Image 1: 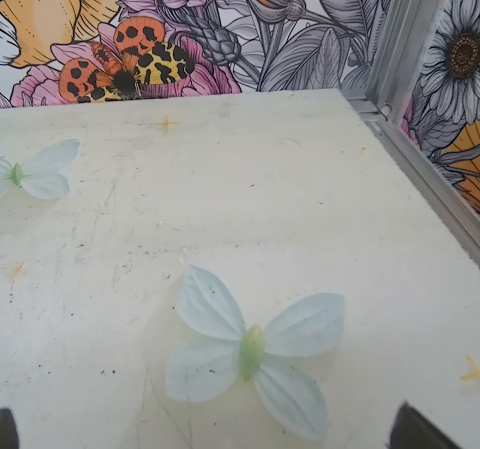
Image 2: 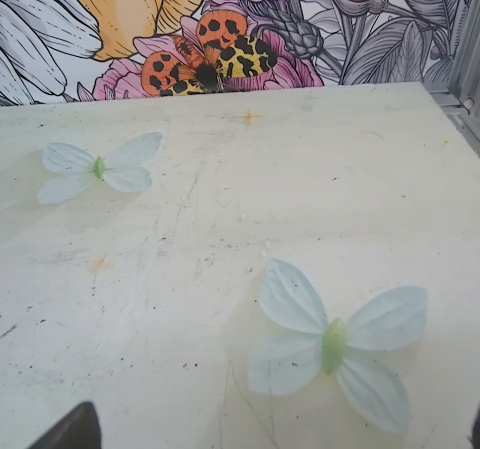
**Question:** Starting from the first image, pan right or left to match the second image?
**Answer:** left

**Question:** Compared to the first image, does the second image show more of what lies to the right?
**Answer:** no

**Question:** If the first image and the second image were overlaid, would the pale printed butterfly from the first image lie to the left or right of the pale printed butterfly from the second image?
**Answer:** left

